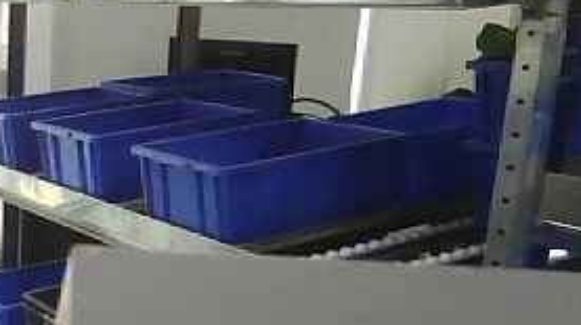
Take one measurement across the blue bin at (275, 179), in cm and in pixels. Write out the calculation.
Real size ≈ 49.7 cm
Edges: (148, 201), (388, 160)
Size in pixels = sqrt((388 - 148)^2 + (201 - 160)^2) = 243 px
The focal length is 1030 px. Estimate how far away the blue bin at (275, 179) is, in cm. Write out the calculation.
Distance from the camera = focal length * real size / size in pixels = 1030 * 49.7 / 243 = 210.7 cm
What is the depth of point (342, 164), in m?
2.058
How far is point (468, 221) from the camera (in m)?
2.130
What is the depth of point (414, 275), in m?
0.131
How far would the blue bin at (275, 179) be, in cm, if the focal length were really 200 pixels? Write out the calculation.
Distance from the camera = focal length * real size / size in pixels = 200 * 49.7 / 243 = 40.9 cm
